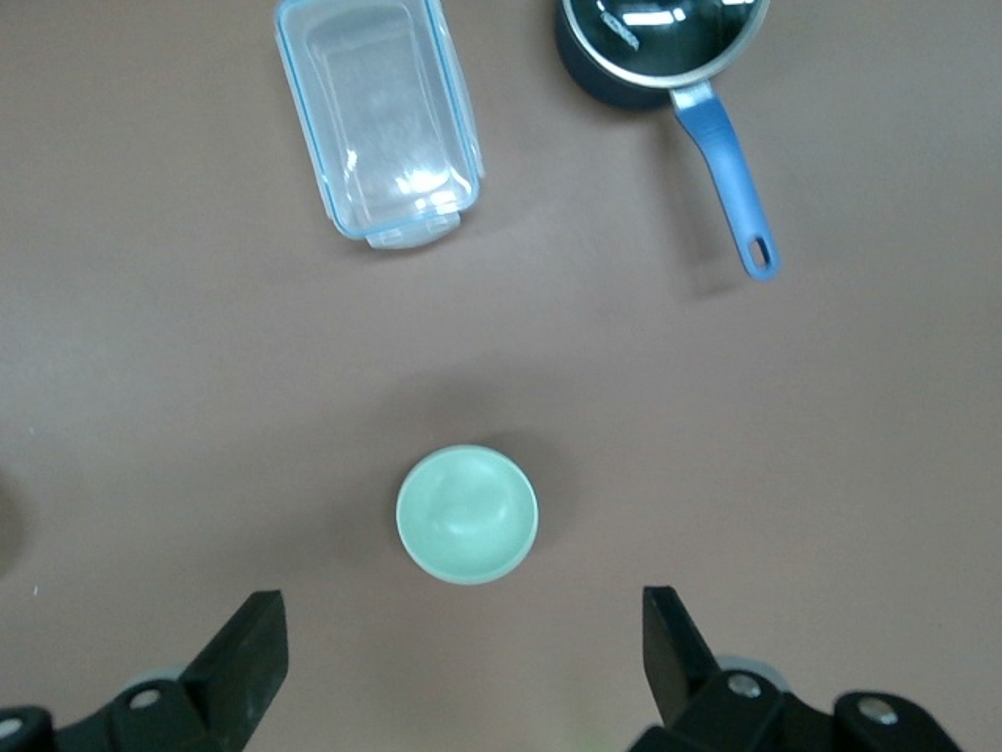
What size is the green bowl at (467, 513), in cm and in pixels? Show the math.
Actual size: about 13.9 cm
Opposite edges: (396, 514), (537, 514)
Apparent size = 537 - 396 = 141 px
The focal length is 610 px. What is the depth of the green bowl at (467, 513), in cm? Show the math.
Depth = focal length * actual size / apparent size = 610 * 13.9 / 141 = 60.1 cm
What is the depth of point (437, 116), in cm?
51.8
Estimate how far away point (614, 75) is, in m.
0.502
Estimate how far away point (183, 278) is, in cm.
58.8
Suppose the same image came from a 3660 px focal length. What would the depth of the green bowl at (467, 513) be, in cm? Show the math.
Depth = focal length * actual size / apparent size = 3660 * 13.9 / 141 = 360.8 cm
